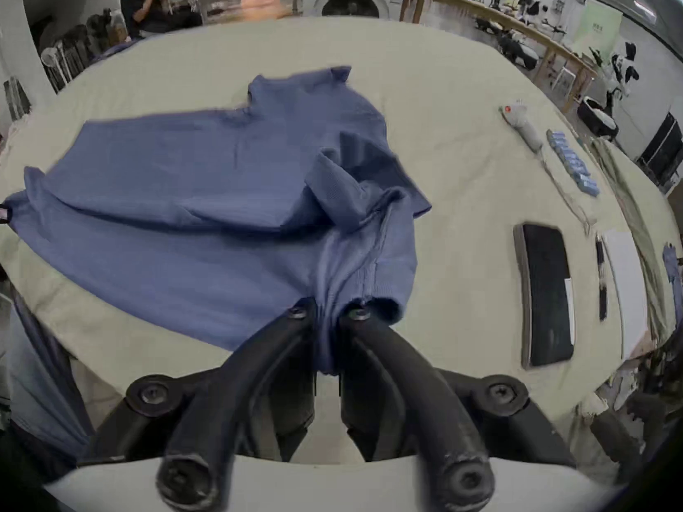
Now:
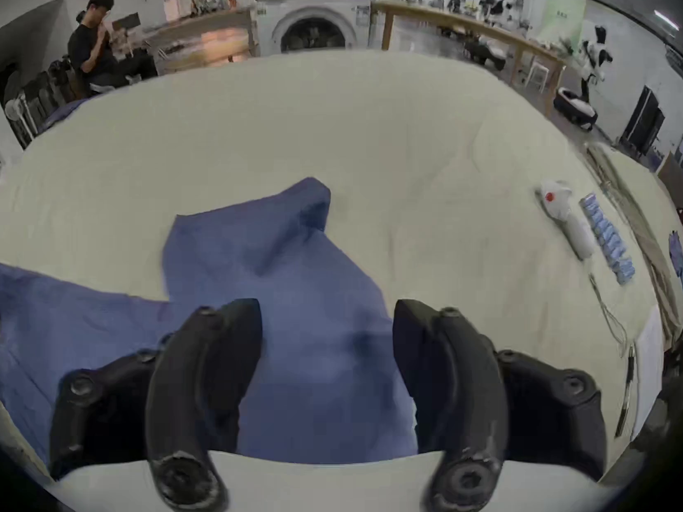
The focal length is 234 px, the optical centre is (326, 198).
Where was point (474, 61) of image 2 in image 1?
[504, 55]
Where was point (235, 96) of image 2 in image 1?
[290, 35]
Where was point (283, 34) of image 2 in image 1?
[324, 5]
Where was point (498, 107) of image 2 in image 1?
[490, 67]
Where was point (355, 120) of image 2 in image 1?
[373, 52]
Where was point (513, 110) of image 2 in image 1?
[504, 72]
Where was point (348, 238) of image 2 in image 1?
[360, 91]
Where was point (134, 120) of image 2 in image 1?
[205, 45]
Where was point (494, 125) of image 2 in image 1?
[479, 73]
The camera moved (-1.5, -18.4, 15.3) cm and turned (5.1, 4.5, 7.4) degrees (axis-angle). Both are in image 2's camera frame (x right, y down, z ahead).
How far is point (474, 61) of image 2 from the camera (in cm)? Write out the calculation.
Same point in image 1: (504, 55)
Lens distortion: too large to triangulate
Estimated depth ≈ 285.1 cm
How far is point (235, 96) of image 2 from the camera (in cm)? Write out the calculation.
Same point in image 1: (290, 35)
Lens distortion: too large to triangulate
Estimated depth ≈ 43.7 cm
